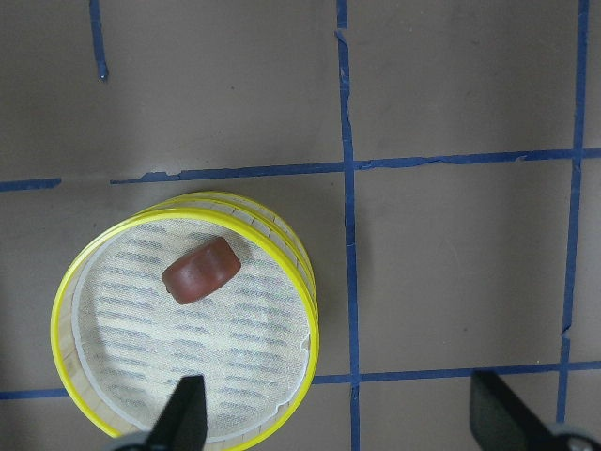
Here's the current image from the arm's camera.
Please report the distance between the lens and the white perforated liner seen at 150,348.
around 0.400m
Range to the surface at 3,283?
around 0.479m
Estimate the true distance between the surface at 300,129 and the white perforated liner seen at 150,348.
around 0.256m
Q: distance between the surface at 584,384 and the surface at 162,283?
around 0.479m
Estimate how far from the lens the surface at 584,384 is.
around 0.497m
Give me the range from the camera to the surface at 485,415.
around 0.134m
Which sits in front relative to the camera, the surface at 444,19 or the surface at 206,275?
the surface at 206,275
